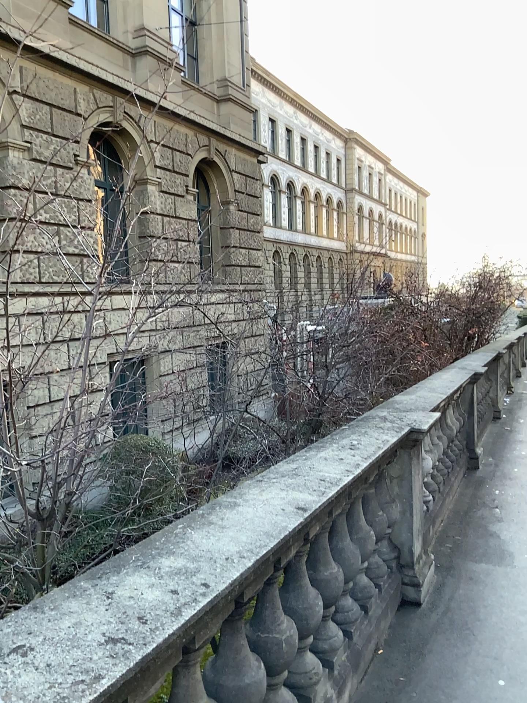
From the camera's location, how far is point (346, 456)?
2.49 meters

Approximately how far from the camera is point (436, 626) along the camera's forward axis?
309 cm

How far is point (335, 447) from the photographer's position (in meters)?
2.62

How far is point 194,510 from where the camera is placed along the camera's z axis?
72.5 inches

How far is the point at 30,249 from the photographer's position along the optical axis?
1.58 m

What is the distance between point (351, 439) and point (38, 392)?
1.44 meters

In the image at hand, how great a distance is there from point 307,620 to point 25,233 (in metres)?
1.69

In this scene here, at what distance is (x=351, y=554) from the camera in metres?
2.78

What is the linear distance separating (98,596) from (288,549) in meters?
0.77

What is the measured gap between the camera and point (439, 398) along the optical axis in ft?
12.7

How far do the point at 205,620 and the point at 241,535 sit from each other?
32cm

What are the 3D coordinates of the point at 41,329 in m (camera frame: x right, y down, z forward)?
(-0.64, -0.04, 1.68)

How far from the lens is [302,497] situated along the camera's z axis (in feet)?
6.41

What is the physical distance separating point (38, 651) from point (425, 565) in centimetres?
315

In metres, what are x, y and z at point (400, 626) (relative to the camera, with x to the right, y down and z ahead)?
(0.74, 1.50, 3.10)

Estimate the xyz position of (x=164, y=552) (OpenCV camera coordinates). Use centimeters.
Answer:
(-25, 53, 148)

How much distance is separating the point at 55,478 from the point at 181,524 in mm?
454

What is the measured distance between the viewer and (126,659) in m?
1.05
